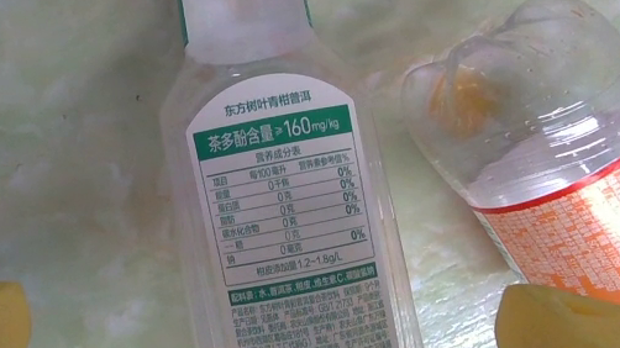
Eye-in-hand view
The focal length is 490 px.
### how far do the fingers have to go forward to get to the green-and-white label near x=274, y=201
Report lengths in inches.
1.0 in.

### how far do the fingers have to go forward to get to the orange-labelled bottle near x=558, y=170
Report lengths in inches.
1.6 in.

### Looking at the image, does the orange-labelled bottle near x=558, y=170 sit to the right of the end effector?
Yes.

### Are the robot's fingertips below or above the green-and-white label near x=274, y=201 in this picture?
Below.

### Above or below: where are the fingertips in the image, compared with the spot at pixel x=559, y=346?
Above.

